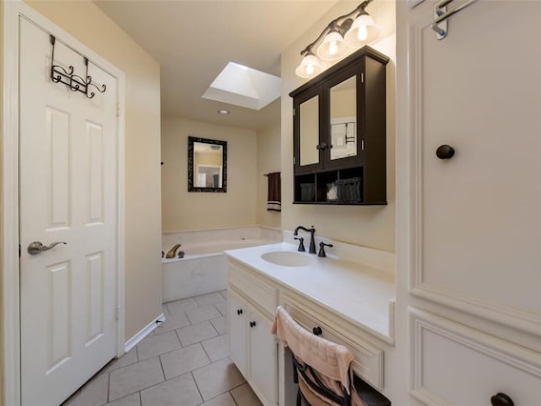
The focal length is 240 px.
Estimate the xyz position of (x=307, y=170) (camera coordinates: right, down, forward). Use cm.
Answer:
(26, -23, 169)

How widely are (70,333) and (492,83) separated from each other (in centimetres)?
224

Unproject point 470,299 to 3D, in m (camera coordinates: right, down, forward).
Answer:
(0.45, 0.22, 0.54)

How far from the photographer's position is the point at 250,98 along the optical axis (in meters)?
3.24

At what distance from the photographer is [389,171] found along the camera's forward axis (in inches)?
52.4

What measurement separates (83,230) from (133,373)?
1045 mm

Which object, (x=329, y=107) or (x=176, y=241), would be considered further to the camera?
(x=176, y=241)

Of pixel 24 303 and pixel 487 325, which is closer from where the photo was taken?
pixel 487 325

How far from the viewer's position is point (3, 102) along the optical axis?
1174mm

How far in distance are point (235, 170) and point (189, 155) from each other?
2.60 feet

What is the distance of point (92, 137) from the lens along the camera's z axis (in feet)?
5.39

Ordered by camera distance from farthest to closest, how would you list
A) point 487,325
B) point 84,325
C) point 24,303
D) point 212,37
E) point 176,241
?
point 176,241
point 212,37
point 84,325
point 24,303
point 487,325

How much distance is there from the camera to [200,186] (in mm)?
3892

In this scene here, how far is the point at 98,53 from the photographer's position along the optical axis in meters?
1.69

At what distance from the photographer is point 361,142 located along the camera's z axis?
129 cm

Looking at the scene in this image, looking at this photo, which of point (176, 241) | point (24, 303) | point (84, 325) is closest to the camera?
point (24, 303)

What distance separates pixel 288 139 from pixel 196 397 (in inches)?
75.5

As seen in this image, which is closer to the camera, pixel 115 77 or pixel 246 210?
pixel 115 77

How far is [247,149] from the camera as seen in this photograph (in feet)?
14.0

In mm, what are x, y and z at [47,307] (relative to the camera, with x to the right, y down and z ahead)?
(-1245, 583, 1390)

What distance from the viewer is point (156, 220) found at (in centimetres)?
233

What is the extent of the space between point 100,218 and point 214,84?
2060 mm

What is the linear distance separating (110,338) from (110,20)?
7.58 feet
